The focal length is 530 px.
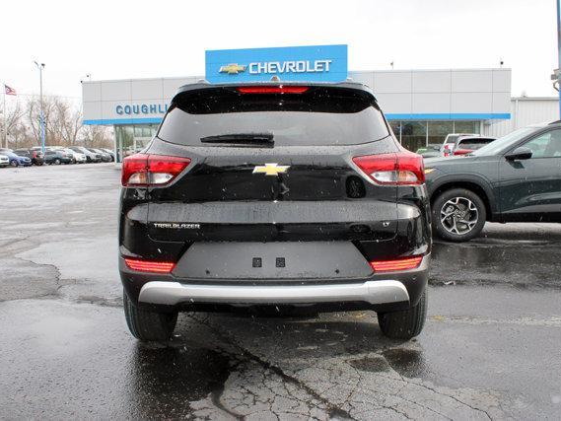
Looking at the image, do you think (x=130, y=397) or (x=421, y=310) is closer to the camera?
(x=130, y=397)

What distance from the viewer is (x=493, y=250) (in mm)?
6925

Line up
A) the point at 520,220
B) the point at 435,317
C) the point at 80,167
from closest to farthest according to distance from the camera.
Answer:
the point at 435,317
the point at 520,220
the point at 80,167

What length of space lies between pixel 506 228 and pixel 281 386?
7.11 metres

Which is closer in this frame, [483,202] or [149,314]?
[149,314]

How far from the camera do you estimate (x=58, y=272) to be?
5906 millimetres

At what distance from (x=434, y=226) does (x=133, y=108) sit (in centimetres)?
3596

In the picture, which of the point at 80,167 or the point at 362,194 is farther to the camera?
the point at 80,167

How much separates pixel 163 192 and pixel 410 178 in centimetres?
143

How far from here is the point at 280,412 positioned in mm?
2711

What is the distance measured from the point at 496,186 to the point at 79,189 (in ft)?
50.2

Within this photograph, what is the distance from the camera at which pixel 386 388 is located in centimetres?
298

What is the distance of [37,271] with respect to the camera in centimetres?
597

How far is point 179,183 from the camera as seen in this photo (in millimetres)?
3010

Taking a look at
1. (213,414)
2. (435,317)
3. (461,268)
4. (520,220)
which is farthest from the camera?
(520,220)

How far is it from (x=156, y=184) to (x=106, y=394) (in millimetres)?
1199

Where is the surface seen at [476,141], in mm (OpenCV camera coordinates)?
(5522, -1942, 14959)

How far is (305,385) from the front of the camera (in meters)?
3.04

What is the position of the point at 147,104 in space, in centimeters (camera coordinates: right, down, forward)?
(-989, -791, 3961)

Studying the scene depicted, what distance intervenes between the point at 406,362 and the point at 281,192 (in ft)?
4.50

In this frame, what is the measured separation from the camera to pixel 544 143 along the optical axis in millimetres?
7261

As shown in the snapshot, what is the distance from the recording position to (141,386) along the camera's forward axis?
10.0ft

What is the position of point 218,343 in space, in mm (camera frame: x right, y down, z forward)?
(-432, 925, 3703)
